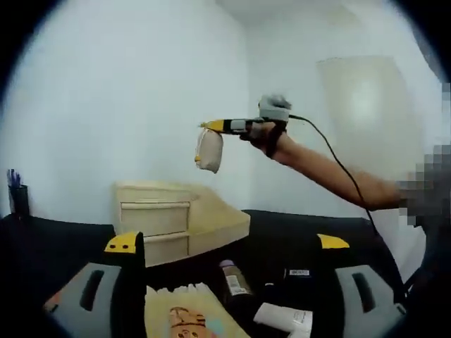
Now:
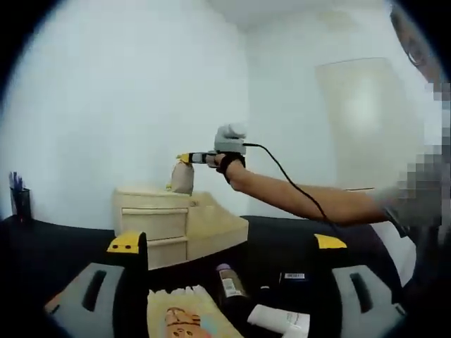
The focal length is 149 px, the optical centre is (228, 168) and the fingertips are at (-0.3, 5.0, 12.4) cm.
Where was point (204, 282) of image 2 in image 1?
[207, 279]
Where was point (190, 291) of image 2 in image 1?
[193, 289]
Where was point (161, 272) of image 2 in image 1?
[161, 269]
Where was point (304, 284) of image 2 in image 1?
[308, 280]
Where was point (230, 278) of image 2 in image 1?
[234, 275]
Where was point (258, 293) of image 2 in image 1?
[263, 290]
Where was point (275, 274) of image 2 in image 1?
[280, 270]
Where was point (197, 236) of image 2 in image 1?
[199, 231]
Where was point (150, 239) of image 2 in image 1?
[150, 234]
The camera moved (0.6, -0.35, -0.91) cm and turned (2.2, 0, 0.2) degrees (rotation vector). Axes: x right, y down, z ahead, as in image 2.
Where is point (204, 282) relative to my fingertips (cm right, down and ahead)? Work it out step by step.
In image 1: (207, 279)
Lens distortion: too large to triangulate
Depth ≈ 19.1 cm
Right of the camera ≈ -3.9 cm
Down from the camera ≈ 18.6 cm
From the fingertips = (right, down, depth) − fingertips = (-3.9, 18.6, 19.1) − (-0.3, 5.0, 12.4) = (-3.6, 13.6, 6.7) cm
Between the fingers? no
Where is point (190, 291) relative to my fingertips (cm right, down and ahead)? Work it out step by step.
In image 1: (193, 289)
Lens distortion: too large to triangulate
Depth ≈ 14.6 cm
Right of the camera ≈ -5.1 cm
Down from the camera ≈ 16.7 cm
From the fingertips = (right, down, depth) − fingertips = (-5.1, 16.7, 14.6) − (-0.3, 5.0, 12.4) = (-4.8, 11.7, 2.2) cm
Between the fingers? no
